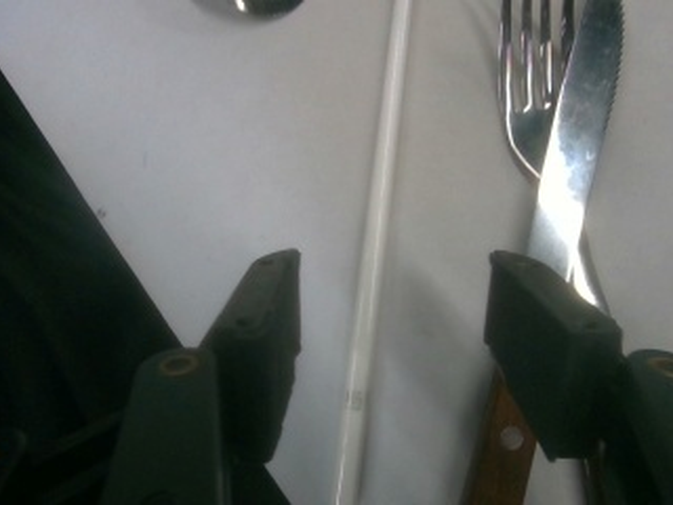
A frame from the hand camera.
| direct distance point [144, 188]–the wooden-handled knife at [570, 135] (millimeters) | 133 |
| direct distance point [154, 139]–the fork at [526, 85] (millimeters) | 120 |
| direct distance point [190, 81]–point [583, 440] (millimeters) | 148 |
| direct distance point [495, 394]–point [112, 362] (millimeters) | 117 |
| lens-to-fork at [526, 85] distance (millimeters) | 139 |
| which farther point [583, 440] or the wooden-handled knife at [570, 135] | wooden-handled knife at [570, 135] |
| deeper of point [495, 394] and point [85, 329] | point [85, 329] |
